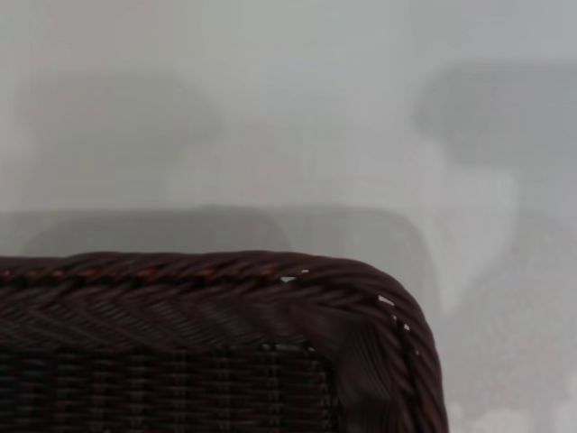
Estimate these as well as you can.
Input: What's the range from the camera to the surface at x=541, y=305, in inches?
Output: Estimated at 12 in.
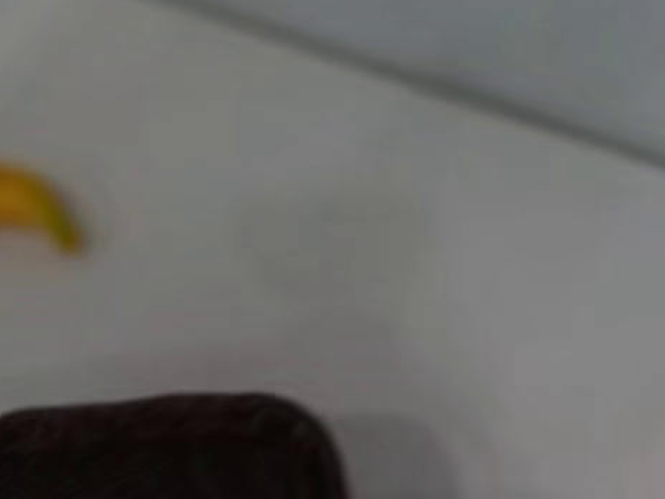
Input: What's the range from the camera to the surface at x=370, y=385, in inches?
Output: Estimated at 16 in.
